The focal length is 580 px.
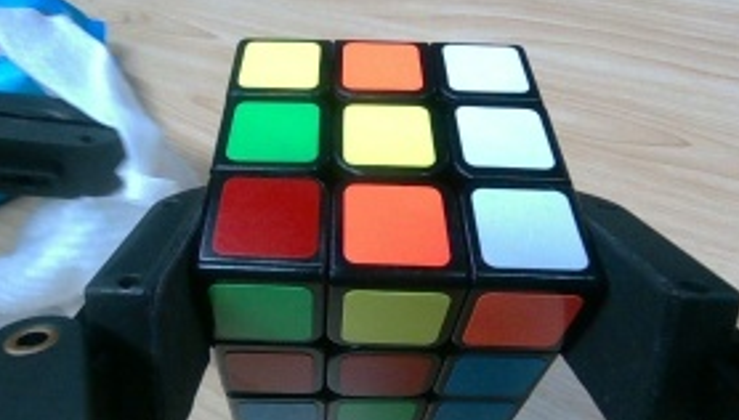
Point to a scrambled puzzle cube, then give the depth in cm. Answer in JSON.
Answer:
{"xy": [386, 216], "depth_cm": 7.8}

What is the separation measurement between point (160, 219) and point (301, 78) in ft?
0.102

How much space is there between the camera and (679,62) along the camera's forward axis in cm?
28.0

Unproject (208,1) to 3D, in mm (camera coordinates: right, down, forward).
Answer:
(-117, -152, 409)

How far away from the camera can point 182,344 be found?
0.238 feet

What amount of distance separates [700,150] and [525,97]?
182 millimetres

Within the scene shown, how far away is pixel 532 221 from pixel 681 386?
0.026 metres

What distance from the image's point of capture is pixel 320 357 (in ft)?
0.284

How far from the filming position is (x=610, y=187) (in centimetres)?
23.6

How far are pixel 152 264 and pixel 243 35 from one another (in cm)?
32.6

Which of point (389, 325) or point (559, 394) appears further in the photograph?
point (559, 394)

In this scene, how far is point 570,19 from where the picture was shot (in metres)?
0.317

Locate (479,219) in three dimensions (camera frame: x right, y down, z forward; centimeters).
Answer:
(1.5, 0.1, 8.0)

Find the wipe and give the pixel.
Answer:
[126,216]

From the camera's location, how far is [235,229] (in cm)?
7.5

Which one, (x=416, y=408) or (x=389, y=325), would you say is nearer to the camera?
(x=389, y=325)

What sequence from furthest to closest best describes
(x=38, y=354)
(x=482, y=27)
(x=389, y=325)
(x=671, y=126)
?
(x=482, y=27) > (x=671, y=126) > (x=389, y=325) > (x=38, y=354)

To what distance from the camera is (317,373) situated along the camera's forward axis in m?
0.090

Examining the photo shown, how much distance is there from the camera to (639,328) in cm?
7.3
